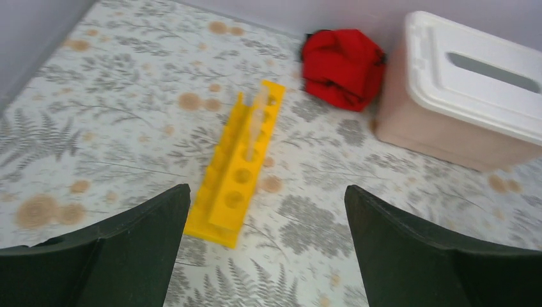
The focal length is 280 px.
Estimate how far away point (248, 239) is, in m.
0.39
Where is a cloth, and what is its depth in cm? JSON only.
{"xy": [343, 57], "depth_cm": 52.8}
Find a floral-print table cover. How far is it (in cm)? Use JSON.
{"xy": [116, 118], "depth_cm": 43.6}
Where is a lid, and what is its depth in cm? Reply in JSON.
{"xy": [475, 73], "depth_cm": 42.5}
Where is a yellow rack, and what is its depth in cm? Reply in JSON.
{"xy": [202, 226], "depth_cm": 37.1}
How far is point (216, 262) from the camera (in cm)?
37.1
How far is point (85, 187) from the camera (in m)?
0.38
